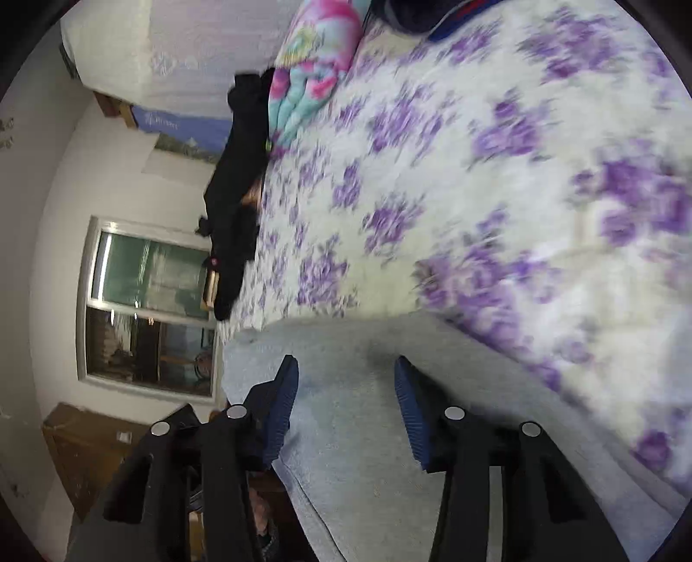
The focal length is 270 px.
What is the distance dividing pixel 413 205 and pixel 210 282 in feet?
5.651

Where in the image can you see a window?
[147, 303]

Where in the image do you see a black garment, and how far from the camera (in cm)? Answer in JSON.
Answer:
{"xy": [238, 195], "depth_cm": 69.1}

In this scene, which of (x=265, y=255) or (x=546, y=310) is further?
(x=265, y=255)

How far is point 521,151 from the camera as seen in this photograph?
97 mm

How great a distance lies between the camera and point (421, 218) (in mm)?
158

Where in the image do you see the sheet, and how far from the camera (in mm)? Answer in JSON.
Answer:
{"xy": [476, 173], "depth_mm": 123}

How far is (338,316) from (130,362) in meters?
2.127

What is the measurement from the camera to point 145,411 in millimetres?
1371

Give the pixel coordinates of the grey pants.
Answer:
(355, 432)

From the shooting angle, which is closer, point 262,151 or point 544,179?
point 544,179

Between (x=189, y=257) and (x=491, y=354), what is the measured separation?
1.975 meters

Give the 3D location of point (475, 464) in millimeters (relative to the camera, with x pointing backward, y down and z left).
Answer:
(-55, 45, -34)

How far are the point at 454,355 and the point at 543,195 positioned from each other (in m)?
0.083

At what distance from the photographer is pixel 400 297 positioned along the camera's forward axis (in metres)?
0.164

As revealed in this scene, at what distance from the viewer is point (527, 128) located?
0.302 ft

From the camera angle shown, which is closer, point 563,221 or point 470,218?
point 563,221

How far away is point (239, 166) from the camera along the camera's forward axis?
637 millimetres

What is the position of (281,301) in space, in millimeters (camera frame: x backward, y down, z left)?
(-347, 8, 88)

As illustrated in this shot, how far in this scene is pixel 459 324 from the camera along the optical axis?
122 millimetres

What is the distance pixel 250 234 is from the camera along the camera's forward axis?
0.672 m
